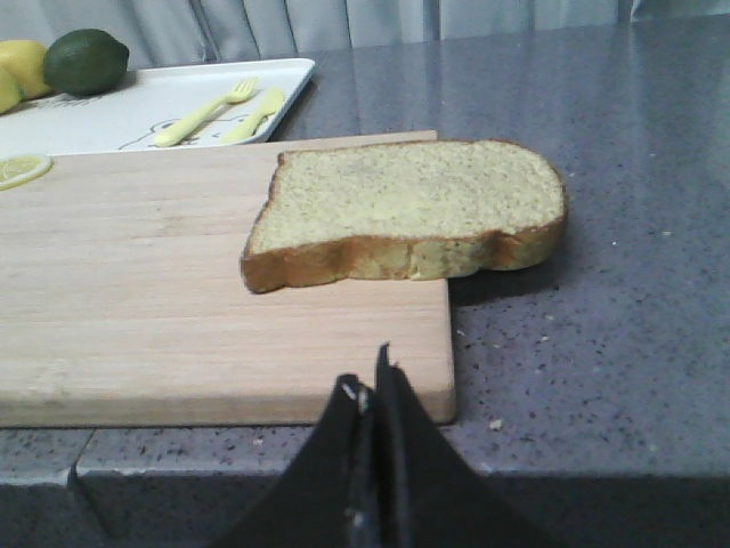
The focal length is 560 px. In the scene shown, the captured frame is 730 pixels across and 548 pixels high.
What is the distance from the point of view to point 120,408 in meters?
0.197

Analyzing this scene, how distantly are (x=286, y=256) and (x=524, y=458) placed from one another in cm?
11.8

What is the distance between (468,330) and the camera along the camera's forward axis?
0.749 feet

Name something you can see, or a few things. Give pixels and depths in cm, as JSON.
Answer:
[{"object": "bread", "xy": [405, 208], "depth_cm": 25.4}]

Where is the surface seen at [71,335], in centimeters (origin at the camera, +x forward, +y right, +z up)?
(22.6, -11.6, -3.0)

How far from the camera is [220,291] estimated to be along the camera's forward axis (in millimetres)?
243

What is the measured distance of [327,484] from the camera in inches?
2.93

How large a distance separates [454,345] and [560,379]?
4.1cm

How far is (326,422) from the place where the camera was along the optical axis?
0.091 metres

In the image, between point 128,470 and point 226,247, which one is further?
point 226,247

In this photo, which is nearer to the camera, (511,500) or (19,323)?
(511,500)

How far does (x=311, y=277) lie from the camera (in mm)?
238

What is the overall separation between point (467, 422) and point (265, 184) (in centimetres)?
20.2

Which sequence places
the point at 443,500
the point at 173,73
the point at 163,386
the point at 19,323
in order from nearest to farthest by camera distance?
1. the point at 443,500
2. the point at 163,386
3. the point at 19,323
4. the point at 173,73

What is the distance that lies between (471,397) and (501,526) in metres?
0.136

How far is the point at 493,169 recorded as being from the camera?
280 millimetres

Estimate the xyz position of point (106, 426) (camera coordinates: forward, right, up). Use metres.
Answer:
(0.202, -0.091, -0.059)

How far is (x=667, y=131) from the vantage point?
385mm
